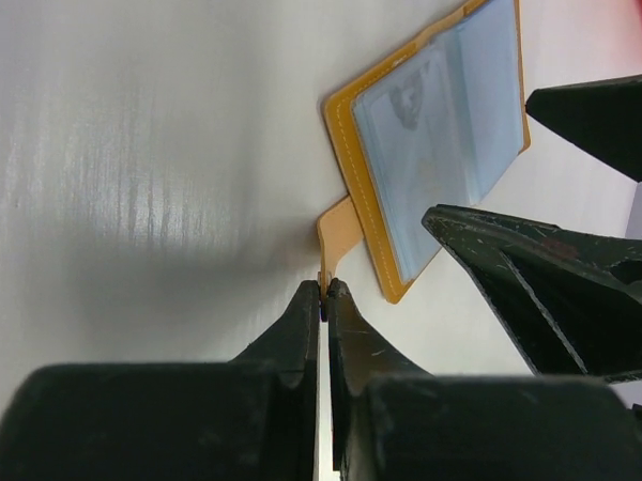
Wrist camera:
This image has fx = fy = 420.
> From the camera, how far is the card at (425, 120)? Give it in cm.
approximately 18.1 cm
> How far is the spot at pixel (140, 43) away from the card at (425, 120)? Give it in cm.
approximately 12.0 cm
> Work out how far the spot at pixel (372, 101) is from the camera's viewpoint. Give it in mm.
approximately 156 mm
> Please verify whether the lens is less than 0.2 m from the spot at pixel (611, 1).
no
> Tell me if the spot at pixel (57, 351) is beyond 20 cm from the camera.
no
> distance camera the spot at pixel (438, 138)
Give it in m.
approximately 0.191 m
